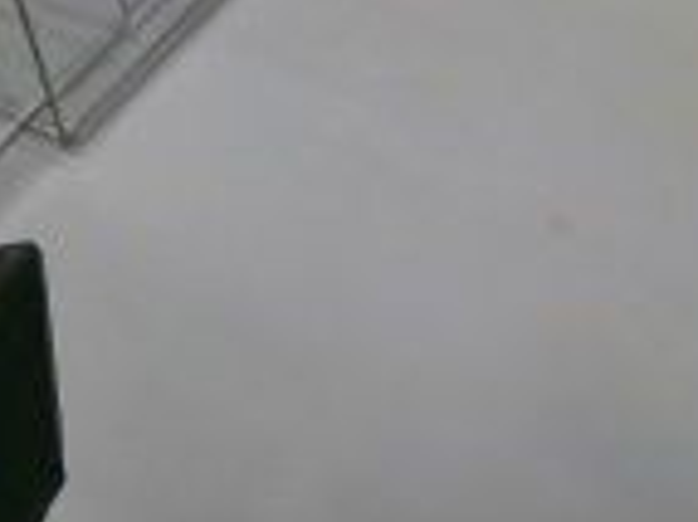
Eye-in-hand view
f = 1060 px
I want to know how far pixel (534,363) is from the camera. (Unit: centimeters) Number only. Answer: 17.6
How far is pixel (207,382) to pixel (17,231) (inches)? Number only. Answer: 1.9
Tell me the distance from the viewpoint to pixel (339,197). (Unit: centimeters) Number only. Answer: 19.8
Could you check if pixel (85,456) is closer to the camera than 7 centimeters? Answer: No.
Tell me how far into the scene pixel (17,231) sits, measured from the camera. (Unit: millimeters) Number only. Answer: 195
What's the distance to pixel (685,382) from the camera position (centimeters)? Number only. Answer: 17.3
